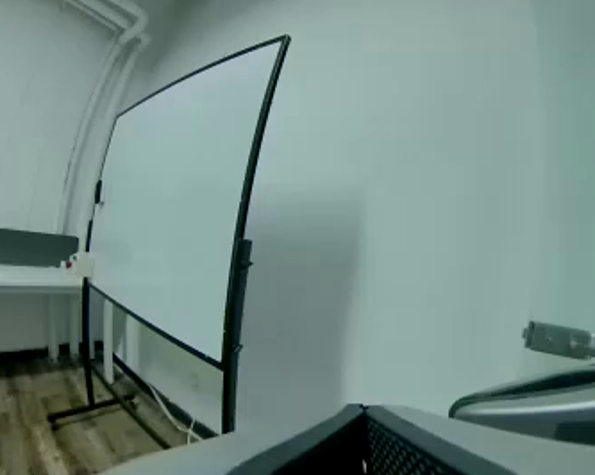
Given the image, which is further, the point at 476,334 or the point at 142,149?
the point at 142,149

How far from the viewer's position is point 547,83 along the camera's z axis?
0.637m

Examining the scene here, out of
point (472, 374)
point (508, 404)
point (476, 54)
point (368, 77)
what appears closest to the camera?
point (508, 404)

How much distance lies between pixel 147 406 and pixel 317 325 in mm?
1427

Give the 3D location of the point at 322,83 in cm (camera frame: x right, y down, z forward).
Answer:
(8.8, -70.6, 117.6)

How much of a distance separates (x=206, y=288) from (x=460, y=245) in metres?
0.745

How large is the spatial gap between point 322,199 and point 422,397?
81.7cm

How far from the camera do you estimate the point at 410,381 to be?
75.3 centimetres

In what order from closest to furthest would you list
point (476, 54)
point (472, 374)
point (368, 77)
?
point (472, 374) < point (476, 54) < point (368, 77)

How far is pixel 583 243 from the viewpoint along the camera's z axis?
0.516 metres

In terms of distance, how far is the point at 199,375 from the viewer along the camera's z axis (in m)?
1.355

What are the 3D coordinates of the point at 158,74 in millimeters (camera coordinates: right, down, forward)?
(-1342, -1524, 2362)

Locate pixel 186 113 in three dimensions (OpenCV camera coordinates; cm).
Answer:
(-37.7, -41.4, 88.8)

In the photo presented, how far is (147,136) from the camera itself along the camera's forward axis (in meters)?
1.049

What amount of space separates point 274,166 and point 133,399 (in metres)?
1.678

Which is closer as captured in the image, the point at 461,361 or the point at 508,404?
the point at 508,404

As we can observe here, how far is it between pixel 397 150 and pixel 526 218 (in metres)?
0.498

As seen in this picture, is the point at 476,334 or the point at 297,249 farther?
the point at 297,249

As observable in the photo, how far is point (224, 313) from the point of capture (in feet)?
2.076

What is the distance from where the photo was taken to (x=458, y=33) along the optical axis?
0.853 meters

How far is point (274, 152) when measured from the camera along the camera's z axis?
1267 mm

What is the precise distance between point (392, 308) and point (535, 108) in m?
0.858

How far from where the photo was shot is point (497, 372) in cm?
59.9
